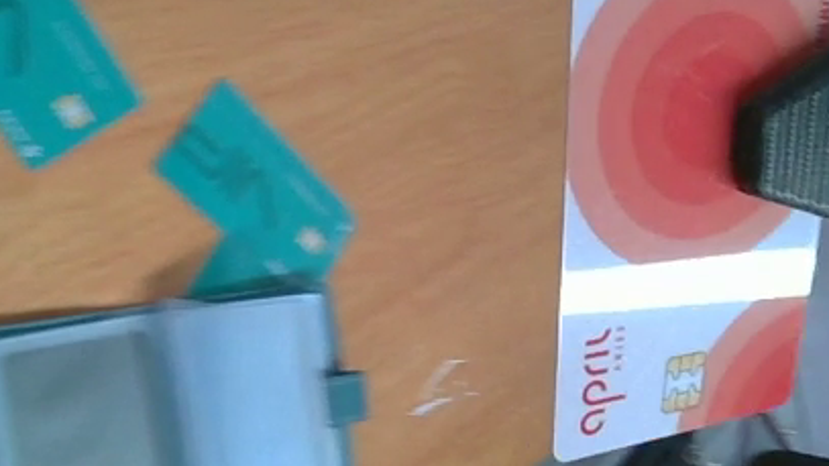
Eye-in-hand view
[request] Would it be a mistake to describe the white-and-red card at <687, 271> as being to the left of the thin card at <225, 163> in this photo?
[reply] yes
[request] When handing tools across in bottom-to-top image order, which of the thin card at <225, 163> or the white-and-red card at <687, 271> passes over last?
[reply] the thin card
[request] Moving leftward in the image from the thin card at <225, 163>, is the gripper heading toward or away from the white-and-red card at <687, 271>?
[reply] away from
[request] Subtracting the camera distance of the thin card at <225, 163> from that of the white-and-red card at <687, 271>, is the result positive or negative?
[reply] negative
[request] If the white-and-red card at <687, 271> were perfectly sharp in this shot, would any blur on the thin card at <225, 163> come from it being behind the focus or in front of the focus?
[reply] behind the focus
